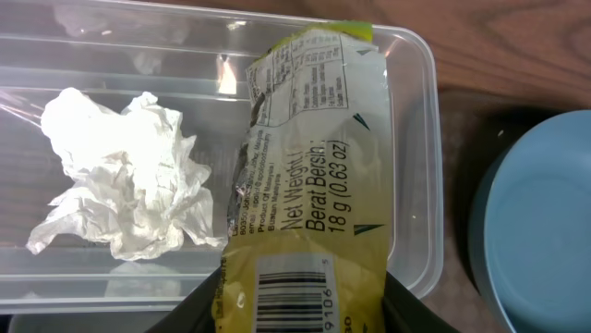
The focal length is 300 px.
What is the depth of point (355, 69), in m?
0.086
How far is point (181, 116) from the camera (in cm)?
19.6
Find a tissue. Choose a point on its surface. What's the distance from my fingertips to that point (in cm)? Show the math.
Where the fingertips would meet: at (294, 273), depth ≈ 9.5 cm
Tissue: at (120, 176), depth ≈ 17.8 cm
Forward = object depth - fingertip depth = 17.8 - 9.5 = 8.3 cm
Right of the fingertips ≈ -10.5 cm
Down from the fingertips ≈ -2.8 cm
Total distance = √(forward² + right² + down²) = √(8.3² + (-10.5)² + (-2.8)²) = 13.7 cm
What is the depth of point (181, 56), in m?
0.231
